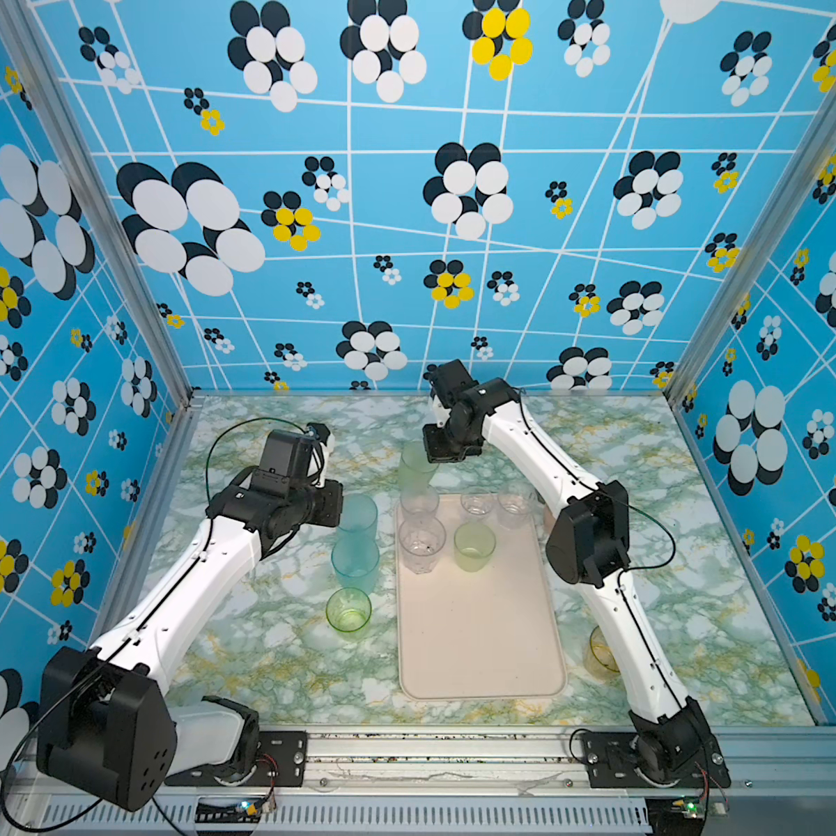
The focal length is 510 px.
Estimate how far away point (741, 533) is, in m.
1.03
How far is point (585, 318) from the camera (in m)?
1.11
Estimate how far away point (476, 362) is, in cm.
121.3
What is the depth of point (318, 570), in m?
0.95
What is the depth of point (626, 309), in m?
1.09
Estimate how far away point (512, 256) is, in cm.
100.4
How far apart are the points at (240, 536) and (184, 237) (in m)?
0.68
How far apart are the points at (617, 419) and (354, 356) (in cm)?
62.2
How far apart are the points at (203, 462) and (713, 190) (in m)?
1.10
